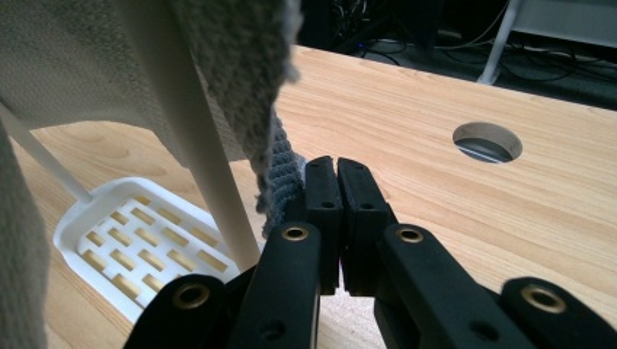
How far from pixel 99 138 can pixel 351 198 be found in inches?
11.67

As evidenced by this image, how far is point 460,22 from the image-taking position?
1.649 metres

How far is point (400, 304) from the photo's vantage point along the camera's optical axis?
67 mm

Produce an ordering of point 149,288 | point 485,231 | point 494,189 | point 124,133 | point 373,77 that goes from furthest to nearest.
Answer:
point 373,77 > point 124,133 > point 494,189 > point 485,231 > point 149,288

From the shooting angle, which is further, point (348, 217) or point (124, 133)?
point (124, 133)

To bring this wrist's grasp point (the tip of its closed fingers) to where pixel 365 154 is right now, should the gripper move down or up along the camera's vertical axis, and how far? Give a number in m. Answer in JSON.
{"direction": "up", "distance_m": 0.022}

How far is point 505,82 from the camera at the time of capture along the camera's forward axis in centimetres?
140.4

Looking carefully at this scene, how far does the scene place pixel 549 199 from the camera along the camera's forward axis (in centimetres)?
20.4

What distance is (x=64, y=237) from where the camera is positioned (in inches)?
7.37

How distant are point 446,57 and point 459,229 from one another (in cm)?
165.9

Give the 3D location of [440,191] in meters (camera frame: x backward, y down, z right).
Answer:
(-0.217, 0.012, 0.091)

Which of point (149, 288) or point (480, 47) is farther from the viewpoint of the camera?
point (480, 47)

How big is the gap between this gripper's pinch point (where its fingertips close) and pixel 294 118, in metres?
0.187

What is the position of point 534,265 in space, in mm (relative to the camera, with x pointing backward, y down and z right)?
(-175, 51, 126)

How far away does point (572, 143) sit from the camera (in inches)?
9.38

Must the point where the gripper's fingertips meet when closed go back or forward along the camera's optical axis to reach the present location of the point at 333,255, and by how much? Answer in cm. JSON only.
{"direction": "back", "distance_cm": 3.2}

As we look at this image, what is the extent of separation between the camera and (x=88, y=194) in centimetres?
20.0

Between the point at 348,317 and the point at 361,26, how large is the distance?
1.718m

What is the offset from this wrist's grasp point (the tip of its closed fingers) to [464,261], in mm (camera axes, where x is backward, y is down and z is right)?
(-68, 43, 81)

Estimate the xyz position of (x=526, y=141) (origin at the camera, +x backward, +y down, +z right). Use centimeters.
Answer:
(-24.3, -2.5, 16.9)

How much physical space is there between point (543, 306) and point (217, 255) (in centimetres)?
15.9

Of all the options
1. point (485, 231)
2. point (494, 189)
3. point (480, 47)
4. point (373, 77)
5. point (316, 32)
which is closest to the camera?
point (485, 231)

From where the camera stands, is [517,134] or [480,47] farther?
[480,47]

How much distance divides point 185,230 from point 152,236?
0.83 inches

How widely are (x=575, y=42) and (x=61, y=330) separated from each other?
6.540 feet

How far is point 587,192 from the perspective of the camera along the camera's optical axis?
0.206 metres

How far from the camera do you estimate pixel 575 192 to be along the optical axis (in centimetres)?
20.7
